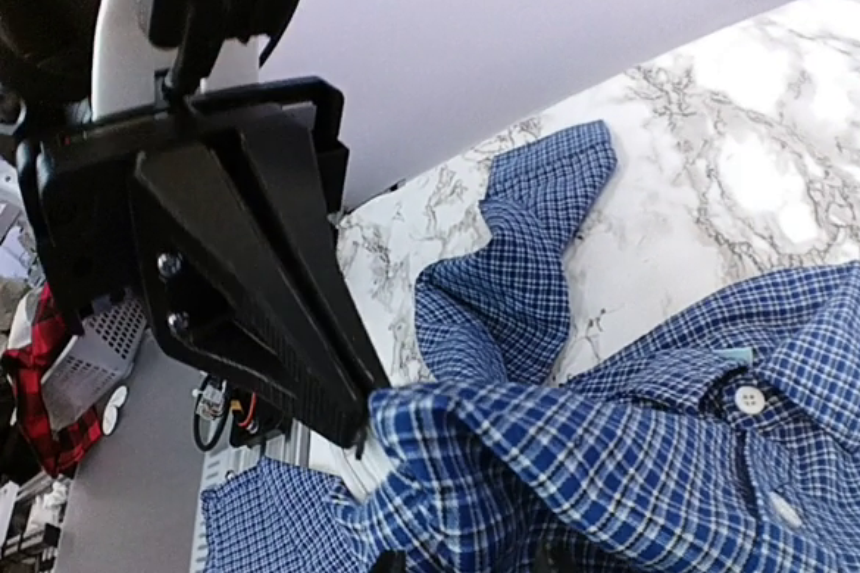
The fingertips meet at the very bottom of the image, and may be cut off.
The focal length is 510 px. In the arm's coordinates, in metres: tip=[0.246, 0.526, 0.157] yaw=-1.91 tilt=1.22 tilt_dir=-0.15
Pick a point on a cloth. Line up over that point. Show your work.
Cloth: at (766, 538)
Where the gripper would land: (464, 571)
Error right in the picture ≈ 0.063 m
Error up in the picture ≈ 0.001 m
Picture right, in the arm's axes = (cos(yaw), sin(yaw)) = (cos(-1.91), sin(-1.91)) = (-0.333, -0.943)
Picture up, in the arm's axes = (-sin(yaw), cos(yaw)) = (0.943, -0.333)
Move = error right × picture right + error up × picture up = 0.063 × (-0.333, -0.943) + 0.001 × (0.943, -0.333) = (-0.020, -0.060) m
Goal = tip + move = (0.246, 0.526) + (-0.020, -0.060) = (0.226, 0.466) m
Distance to move = √((-0.020)² + (-0.060)²) = 0.063 m
Lined up before moving (within 0.02 m)? 0.063 ≥ 0.02, so no
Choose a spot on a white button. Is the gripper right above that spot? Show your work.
White button: at (750, 398)
Where the gripper would land: (464, 571)
Error right in the picture ≈ 0.077 m
Error up in the picture ≈ 0.062 m
Picture right, in the arm's axes = (cos(yaw), sin(yaw)) = (cos(-1.91), sin(-1.91)) = (-0.333, -0.943)
Picture up, in the arm's axes = (-sin(yaw), cos(yaw)) = (0.943, -0.333)
Move = error right × picture right + error up × picture up = 0.077 × (-0.333, -0.943) + 0.062 × (0.943, -0.333) = (0.033, -0.093) m
Goal = tip + move = (0.246, 0.526) + (0.033, -0.093) = (0.279, 0.433) m
Distance to move = √(0.033² + (-0.093)²) = 0.099 m
Lined up (within 0.02 m)? 0.099 ≥ 0.02, so no
